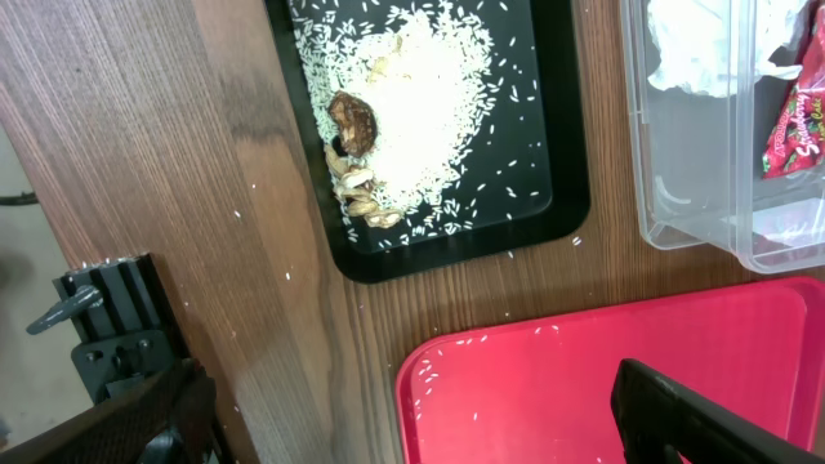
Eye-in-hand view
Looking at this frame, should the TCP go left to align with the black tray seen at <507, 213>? no
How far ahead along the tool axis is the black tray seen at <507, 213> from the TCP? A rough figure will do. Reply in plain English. For the fingertips to be even with the black tray seen at <507, 213>, the arm must advance 24 cm.
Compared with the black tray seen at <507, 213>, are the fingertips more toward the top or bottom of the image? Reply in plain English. The fingertips are closer to the bottom edge than the black tray seen at <507, 213>.
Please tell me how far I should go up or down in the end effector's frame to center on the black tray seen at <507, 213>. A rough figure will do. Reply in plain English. The TCP, moving up or down in gripper coordinates to center on the black tray seen at <507, 213>, needs to go 6 cm down.
